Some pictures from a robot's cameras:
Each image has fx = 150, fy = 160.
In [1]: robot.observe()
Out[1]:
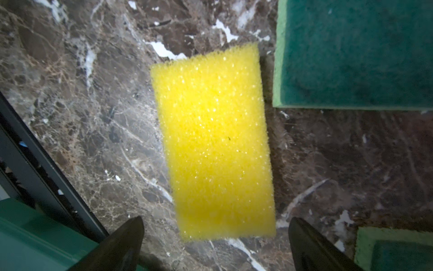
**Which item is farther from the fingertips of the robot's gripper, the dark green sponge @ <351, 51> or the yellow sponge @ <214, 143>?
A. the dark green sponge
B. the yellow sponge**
A

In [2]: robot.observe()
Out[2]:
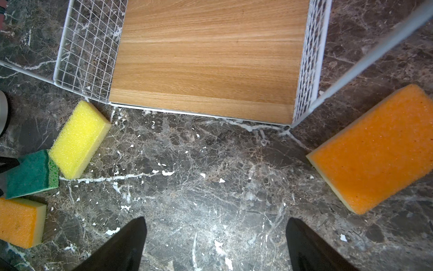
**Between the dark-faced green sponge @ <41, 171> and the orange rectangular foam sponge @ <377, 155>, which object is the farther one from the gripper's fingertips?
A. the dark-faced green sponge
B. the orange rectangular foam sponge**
A

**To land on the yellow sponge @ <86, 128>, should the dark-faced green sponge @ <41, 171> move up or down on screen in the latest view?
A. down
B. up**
B

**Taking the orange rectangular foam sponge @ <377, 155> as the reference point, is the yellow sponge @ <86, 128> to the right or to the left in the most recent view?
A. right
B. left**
B

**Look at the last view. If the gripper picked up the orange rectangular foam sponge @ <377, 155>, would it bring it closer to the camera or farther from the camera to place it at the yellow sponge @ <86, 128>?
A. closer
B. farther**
B

